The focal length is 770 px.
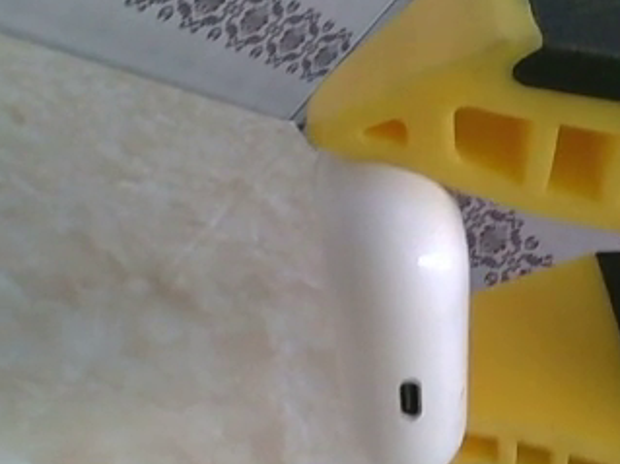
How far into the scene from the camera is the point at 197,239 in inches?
20.59

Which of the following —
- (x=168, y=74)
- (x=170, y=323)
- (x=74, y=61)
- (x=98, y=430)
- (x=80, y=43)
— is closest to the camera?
(x=98, y=430)

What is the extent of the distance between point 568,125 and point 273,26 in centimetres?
68.0

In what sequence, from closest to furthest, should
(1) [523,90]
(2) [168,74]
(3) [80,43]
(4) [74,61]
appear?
(1) [523,90] → (4) [74,61] → (3) [80,43] → (2) [168,74]

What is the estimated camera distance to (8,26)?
1.935 feet

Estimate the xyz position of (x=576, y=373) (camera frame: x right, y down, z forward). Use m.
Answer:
(0.051, 0.027, 0.139)

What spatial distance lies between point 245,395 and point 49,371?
0.116 m

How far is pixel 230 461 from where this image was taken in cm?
38.5

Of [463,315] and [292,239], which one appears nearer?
[463,315]

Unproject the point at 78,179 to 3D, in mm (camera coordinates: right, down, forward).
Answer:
(-135, -30, 481)

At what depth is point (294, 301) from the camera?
1.804 ft

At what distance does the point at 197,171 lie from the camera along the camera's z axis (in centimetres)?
59.2

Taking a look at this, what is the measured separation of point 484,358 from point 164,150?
46.7cm

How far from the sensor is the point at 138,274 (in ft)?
1.475

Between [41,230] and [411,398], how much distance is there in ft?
1.134

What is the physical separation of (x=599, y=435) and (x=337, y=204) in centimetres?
6.5

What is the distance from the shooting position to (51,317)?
1.247ft

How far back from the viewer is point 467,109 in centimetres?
10.2

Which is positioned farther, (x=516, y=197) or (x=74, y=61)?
(x=74, y=61)

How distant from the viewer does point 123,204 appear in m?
0.492

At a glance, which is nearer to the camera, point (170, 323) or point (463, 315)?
point (463, 315)

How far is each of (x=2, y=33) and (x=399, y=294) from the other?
1.825 feet

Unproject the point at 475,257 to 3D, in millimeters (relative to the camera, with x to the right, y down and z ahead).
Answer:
(171, 26, 780)
